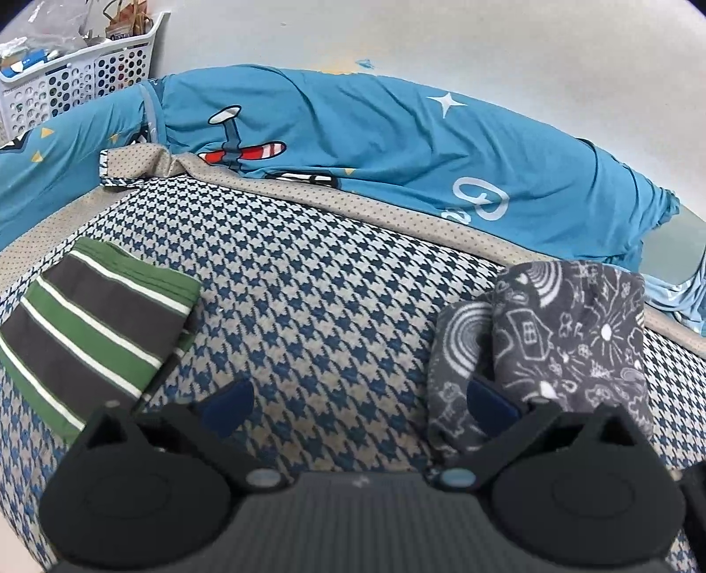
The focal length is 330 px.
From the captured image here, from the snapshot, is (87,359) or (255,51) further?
(255,51)

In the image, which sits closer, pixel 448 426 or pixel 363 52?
pixel 448 426

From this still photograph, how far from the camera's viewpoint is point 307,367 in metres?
0.260

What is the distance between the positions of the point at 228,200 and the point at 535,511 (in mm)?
465

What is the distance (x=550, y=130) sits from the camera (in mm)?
333

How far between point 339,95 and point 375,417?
39.4cm

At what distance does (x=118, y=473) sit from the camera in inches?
2.02

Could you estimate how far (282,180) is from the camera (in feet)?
1.429

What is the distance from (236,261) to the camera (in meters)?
0.334

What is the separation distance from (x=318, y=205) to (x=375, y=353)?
0.765 feet

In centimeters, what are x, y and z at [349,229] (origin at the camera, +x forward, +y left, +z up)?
(39.4, 1.4, 9.0)

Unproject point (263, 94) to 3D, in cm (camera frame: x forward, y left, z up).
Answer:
(40.3, 14.5, 31.3)

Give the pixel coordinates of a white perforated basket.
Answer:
[66,75]

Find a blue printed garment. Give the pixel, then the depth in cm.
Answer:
(353, 141), 39.6 cm

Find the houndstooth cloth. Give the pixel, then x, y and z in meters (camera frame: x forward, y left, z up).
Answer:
[309,287], at (0.320, 0.050, 0.016)

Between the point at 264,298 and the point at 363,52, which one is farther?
the point at 363,52

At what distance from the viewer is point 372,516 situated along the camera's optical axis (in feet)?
0.167

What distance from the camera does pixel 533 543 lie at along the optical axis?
1.54 inches

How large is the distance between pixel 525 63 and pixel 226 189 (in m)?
0.476

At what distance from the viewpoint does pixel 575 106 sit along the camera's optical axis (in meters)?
0.333
